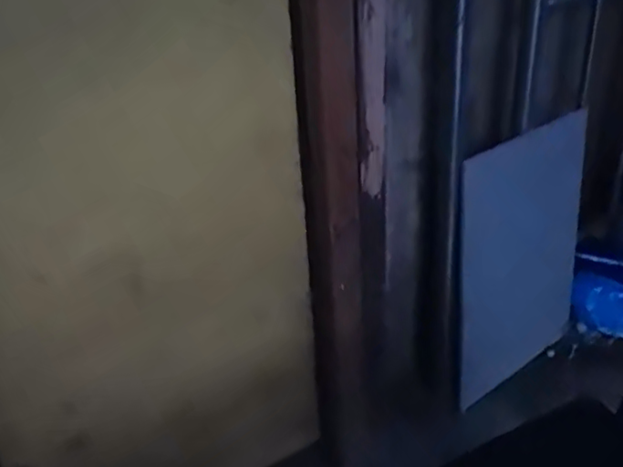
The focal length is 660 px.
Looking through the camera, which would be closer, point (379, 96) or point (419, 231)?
point (379, 96)

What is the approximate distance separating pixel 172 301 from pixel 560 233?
95.9 centimetres

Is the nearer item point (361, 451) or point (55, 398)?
point (55, 398)

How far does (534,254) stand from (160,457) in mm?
907

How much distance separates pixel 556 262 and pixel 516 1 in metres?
0.625

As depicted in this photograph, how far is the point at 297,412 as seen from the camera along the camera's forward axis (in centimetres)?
130.3

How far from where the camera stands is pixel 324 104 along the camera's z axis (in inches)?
37.67

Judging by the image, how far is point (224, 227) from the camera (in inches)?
37.06

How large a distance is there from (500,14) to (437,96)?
0.746ft

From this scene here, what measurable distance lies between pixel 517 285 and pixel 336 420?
0.513m

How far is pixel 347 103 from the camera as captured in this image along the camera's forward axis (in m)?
0.956

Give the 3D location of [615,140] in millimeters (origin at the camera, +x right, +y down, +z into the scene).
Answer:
(779, -240, 1690)

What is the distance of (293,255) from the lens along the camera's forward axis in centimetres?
107.8

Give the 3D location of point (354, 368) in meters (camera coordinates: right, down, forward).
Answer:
(0.086, 0.269, 1.317)

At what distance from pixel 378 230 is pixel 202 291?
1.033 ft

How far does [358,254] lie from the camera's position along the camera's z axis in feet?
3.693

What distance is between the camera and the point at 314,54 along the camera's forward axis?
0.903m

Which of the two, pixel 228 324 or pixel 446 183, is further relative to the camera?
pixel 446 183

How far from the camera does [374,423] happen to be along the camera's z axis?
1432 mm

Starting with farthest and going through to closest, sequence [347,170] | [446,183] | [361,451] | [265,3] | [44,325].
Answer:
1. [361,451]
2. [446,183]
3. [347,170]
4. [44,325]
5. [265,3]

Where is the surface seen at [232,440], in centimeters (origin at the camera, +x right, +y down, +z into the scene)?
(-14.9, 38.9, 124.1)

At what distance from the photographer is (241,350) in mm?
1143

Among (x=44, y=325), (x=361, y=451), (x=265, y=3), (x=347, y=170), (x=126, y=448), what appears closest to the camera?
(x=265, y=3)
